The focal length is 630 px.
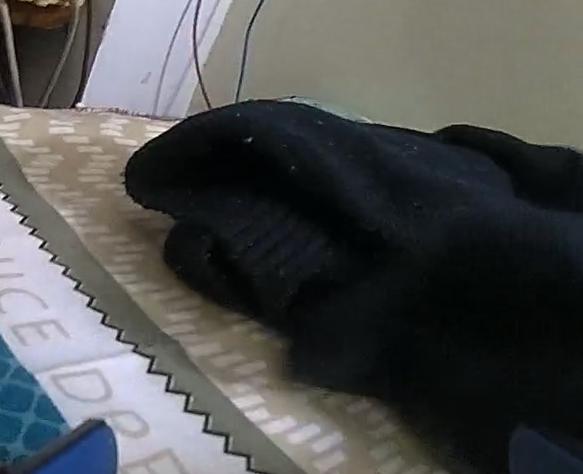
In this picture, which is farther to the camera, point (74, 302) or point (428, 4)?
point (428, 4)

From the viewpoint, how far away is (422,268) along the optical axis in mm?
230

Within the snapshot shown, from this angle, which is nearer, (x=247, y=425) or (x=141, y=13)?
(x=247, y=425)

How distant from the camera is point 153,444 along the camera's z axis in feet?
0.597

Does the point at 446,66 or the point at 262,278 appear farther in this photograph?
the point at 446,66

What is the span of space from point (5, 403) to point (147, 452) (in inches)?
1.82

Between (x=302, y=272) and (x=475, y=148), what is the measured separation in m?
0.168

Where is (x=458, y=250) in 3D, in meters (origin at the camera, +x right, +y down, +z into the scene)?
(0.061, 0.005, 0.224)

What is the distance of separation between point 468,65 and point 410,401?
0.339 m

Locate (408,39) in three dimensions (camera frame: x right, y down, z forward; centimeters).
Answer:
(10.0, -17.3, 52.1)

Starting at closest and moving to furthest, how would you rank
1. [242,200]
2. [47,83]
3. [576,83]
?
[242,200] → [576,83] → [47,83]

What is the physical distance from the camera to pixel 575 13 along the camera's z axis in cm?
42.7

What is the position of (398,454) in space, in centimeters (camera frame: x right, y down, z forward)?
(4.1, 8.3, 22.8)

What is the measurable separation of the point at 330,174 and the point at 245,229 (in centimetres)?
4.0

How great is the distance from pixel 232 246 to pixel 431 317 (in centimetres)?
8.2

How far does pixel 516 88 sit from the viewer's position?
1.518 ft

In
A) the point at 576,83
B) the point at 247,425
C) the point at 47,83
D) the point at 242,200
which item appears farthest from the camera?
the point at 47,83

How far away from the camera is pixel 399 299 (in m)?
0.235

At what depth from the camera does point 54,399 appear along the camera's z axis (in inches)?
7.03

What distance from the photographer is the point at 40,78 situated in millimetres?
541

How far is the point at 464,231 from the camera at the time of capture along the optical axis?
0.738ft

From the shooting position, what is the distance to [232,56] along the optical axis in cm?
63.3

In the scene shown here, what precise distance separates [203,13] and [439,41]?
24.6 centimetres
